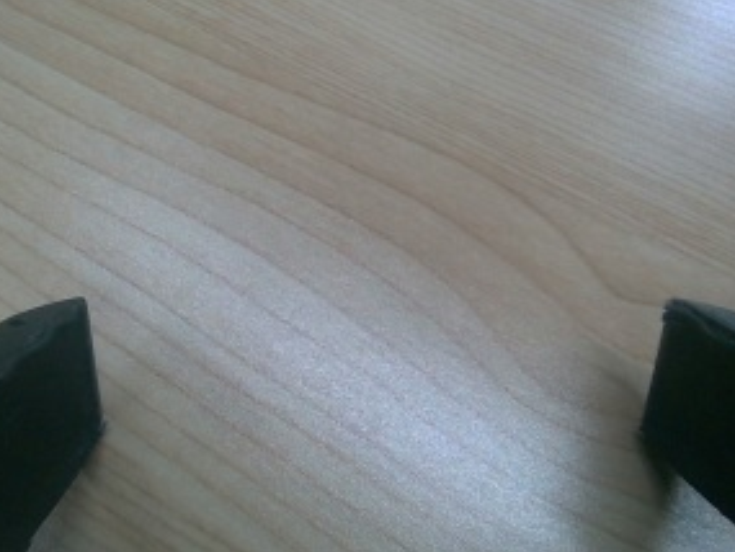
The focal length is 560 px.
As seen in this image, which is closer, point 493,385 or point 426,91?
point 493,385

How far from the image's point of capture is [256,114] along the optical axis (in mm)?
126

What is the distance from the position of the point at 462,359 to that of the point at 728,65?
103 millimetres

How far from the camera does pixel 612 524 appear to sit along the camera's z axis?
9.1 cm

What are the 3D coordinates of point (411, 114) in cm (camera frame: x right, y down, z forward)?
(1.0, -3.6, 12.8)

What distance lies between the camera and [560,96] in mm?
134

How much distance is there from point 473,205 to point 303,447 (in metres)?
0.060

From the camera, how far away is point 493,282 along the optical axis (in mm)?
110

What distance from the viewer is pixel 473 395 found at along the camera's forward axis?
99 mm

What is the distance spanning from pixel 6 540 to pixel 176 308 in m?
0.049

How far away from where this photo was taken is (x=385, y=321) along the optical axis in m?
0.104

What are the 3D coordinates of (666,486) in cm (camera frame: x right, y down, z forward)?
(4.9, 3.4, 9.5)

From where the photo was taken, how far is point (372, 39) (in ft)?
0.455

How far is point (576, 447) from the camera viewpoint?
3.80 inches

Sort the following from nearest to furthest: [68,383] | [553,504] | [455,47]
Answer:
1. [68,383]
2. [553,504]
3. [455,47]

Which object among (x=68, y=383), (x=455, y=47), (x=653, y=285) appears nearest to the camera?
(x=68, y=383)

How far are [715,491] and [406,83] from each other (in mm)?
99

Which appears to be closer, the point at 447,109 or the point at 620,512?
the point at 620,512

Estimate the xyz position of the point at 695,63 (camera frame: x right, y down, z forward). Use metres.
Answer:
(0.078, -0.051, 0.141)

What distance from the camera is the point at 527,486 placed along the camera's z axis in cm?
9.3

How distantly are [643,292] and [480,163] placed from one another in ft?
0.135
